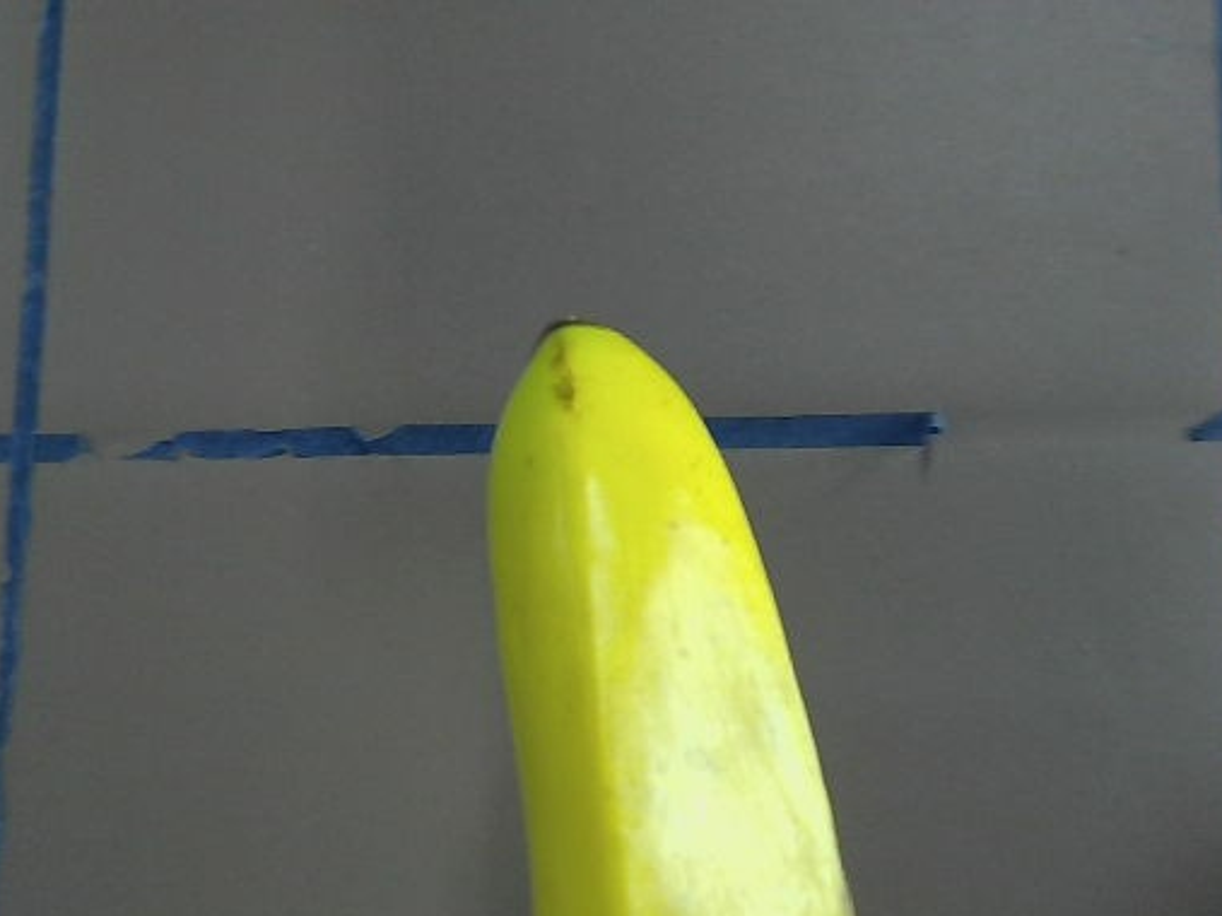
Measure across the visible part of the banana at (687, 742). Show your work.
True size ≈ 3.6 cm
Edges: (520, 759), (807, 730)
Size in pixels = sqrt((807 - 520)^2 + (759 - 730)^2) = 288 px
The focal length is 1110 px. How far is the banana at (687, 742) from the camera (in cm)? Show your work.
Distance from the camera = focal length * true size / size in pixels = 1110 * 3.6 / 288 = 13.9 cm
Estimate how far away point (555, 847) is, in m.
0.14
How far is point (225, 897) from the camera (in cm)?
35.9
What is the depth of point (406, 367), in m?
0.37
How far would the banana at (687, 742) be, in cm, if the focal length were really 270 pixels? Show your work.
Distance from the camera = focal length * true size / size in pixels = 270 * 3.6 / 288 = 3.4 cm
